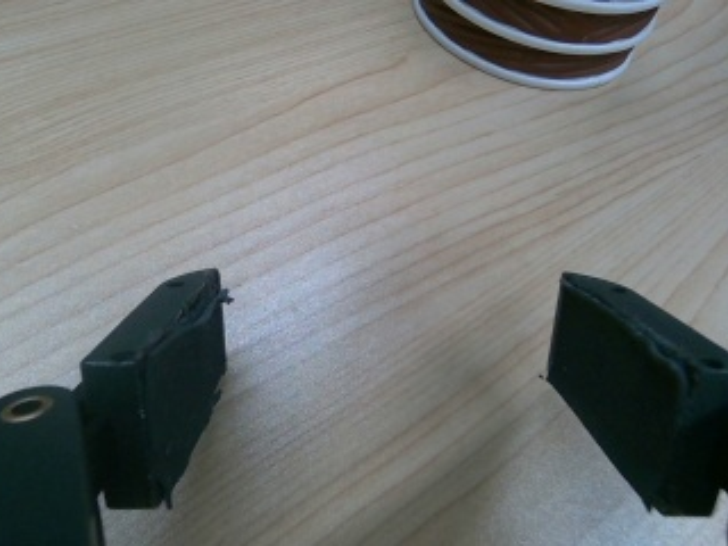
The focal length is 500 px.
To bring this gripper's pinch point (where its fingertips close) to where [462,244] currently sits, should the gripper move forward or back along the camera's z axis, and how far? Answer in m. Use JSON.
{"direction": "forward", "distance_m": 0.021}

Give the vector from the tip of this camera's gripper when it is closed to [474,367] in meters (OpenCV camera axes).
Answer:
(0.022, 0.014, 0.002)

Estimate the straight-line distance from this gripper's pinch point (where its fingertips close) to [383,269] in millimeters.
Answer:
15

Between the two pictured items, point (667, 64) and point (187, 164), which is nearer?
point (187, 164)

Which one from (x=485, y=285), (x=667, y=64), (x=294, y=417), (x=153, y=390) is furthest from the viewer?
(x=667, y=64)

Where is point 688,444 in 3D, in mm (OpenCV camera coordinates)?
(42, 23, 66)

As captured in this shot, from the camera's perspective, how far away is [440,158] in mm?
152

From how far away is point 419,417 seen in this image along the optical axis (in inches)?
4.21

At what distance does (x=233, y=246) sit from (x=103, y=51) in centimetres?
8.9

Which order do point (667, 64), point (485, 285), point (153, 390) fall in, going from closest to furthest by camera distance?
point (153, 390)
point (485, 285)
point (667, 64)

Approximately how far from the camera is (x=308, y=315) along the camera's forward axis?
0.116 metres

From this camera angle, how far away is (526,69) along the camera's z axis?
6.84 inches

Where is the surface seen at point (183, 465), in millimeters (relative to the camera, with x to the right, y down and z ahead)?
(-27, 29, 73)

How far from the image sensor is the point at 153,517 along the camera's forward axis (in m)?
0.086

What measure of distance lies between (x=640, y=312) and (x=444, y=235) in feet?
0.206

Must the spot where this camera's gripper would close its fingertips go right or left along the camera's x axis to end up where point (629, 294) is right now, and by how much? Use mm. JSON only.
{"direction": "right", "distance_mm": 40}

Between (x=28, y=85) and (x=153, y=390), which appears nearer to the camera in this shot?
(x=153, y=390)

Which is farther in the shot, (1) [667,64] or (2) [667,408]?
(1) [667,64]

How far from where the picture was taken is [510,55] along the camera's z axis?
172mm

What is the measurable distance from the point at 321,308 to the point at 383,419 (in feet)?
0.097

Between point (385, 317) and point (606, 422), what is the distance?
5.2 centimetres

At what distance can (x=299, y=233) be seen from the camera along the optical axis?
129 mm

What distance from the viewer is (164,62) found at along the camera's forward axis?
0.156 meters

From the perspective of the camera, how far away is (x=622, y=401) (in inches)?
3.05

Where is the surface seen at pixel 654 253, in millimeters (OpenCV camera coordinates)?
(82, -5, 144)

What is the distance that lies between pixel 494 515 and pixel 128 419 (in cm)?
7.3

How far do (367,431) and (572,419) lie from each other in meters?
0.047
